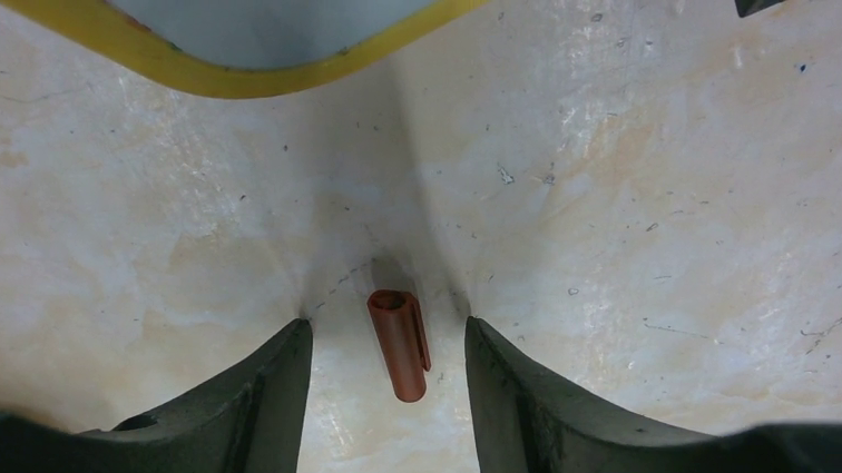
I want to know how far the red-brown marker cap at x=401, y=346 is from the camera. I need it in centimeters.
14.5 centimeters
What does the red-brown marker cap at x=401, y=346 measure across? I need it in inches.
0.6 inches
